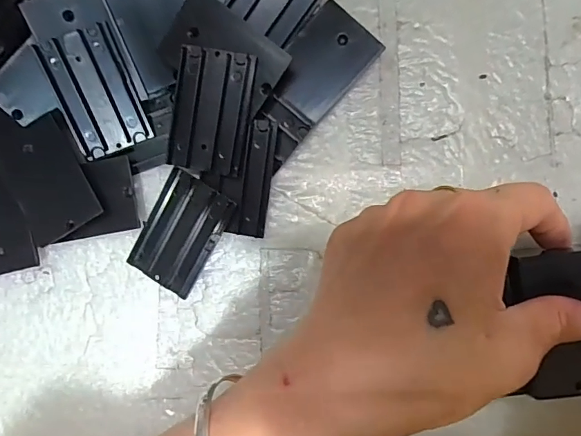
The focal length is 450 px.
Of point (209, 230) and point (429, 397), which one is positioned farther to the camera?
point (209, 230)

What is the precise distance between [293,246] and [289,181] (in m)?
0.032

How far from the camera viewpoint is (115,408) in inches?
8.74

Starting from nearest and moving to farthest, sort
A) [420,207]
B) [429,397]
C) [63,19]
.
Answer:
[429,397] < [420,207] < [63,19]

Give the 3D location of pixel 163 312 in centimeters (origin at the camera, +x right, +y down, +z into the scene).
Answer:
(-6.4, 4.7, 22.4)

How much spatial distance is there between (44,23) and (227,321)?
16.0 centimetres

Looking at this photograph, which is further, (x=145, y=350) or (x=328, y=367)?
(x=145, y=350)

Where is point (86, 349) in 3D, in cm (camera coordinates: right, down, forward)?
(-10.2, 6.6, 22.4)

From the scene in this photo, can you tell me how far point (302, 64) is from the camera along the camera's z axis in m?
0.217

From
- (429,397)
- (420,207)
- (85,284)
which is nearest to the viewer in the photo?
(429,397)

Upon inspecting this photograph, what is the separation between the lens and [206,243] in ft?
0.708

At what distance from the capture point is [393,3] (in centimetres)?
22.4

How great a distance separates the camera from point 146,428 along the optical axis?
21.9 cm

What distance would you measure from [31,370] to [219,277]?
0.106 m

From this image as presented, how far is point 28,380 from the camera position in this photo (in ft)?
0.732

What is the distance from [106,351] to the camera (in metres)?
0.224

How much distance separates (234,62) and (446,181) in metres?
0.113

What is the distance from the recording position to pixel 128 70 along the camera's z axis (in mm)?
216

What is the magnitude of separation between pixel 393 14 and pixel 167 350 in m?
0.200

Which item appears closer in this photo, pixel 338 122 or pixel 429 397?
pixel 429 397

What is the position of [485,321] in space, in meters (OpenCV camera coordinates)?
(0.062, 0.033, 0.142)

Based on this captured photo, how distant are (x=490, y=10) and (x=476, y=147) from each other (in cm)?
6.6

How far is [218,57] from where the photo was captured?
20.4 cm
